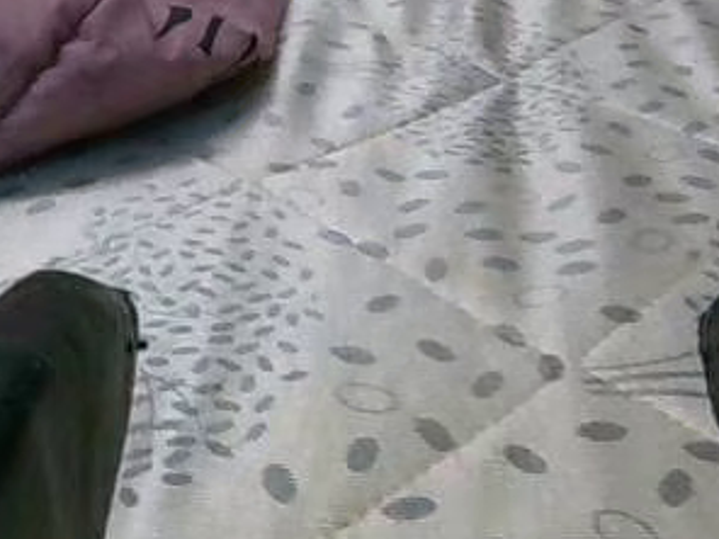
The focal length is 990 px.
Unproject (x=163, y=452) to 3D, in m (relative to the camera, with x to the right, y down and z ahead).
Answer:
(-0.034, 0.031, 0.170)

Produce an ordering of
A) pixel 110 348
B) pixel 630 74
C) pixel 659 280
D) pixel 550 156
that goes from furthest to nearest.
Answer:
1. pixel 630 74
2. pixel 550 156
3. pixel 659 280
4. pixel 110 348

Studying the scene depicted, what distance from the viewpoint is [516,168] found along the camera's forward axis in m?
0.26

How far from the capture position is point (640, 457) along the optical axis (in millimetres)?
173

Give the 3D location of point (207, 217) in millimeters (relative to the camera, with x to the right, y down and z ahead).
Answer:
(-36, -12, 234)

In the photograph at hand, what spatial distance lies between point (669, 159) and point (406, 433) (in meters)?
0.13

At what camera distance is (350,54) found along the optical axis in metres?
0.32

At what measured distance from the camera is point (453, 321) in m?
0.20

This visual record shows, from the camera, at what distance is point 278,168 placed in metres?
0.25

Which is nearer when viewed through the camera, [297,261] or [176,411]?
[176,411]

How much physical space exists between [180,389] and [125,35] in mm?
100

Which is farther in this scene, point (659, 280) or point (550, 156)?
point (550, 156)

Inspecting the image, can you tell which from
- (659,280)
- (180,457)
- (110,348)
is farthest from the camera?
(659,280)

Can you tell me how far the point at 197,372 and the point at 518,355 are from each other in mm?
61

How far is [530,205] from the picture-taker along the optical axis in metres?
0.24

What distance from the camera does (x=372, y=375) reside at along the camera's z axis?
0.615 feet

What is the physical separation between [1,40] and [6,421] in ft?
0.59

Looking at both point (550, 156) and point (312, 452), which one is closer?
point (312, 452)

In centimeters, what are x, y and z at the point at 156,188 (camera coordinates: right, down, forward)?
(-5.0, -2.0, 24.5)

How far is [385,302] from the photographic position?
0.679 feet

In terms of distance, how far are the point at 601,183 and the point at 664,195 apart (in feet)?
0.05

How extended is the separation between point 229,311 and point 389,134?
8.9 cm

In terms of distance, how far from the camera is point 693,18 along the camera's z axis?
346 millimetres
